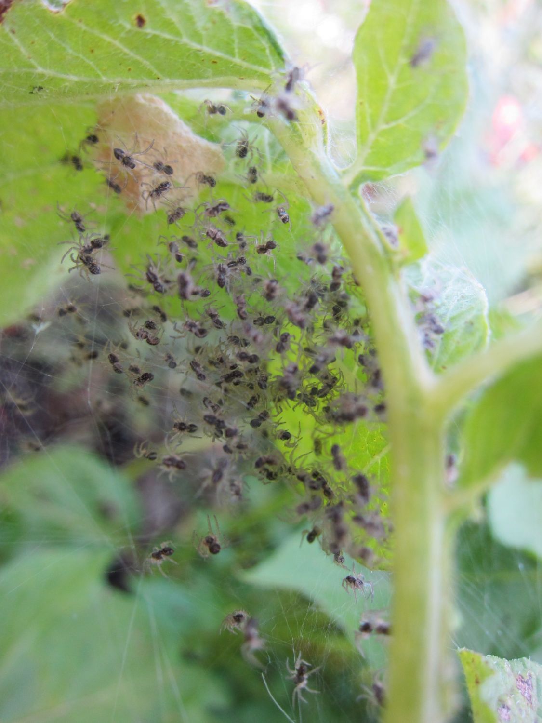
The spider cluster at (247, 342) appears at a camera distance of 9.3 cm.
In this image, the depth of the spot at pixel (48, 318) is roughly 10.1 cm.
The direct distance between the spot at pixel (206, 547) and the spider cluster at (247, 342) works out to 2.9 cm.
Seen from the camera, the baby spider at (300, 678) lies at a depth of 9.3 cm.
